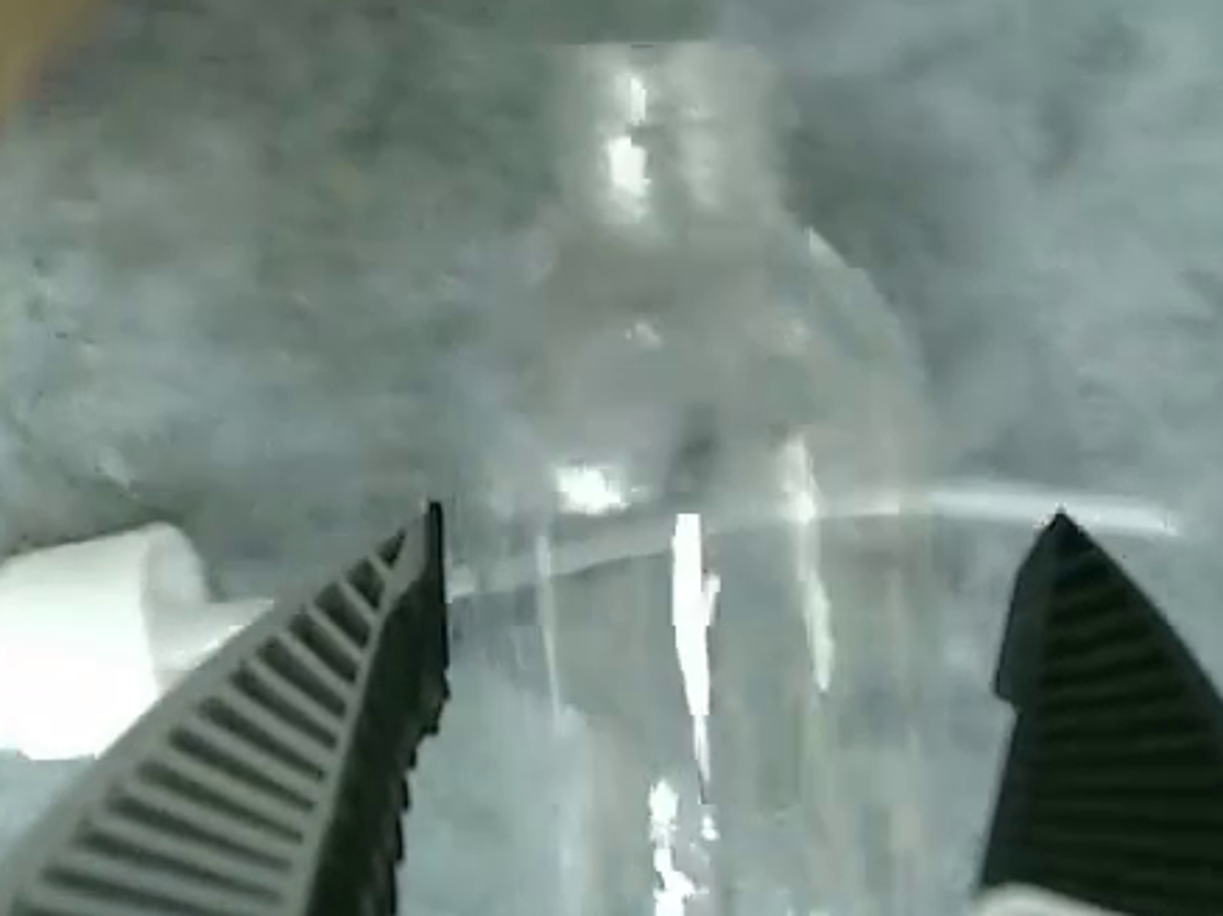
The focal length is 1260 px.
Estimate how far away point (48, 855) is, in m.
0.086
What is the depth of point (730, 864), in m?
0.148
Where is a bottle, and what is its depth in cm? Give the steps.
Location: (702, 395)
Edges: (467, 557), (917, 557)
Size in pixels = 917 − 467 = 450 px
Physical size ≈ 5.1 cm
Distance from the camera = focal length × physical size ÷ size in pixels = 1260 × 5.1 ÷ 450 = 14.3 cm
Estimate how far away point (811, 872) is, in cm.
14.9
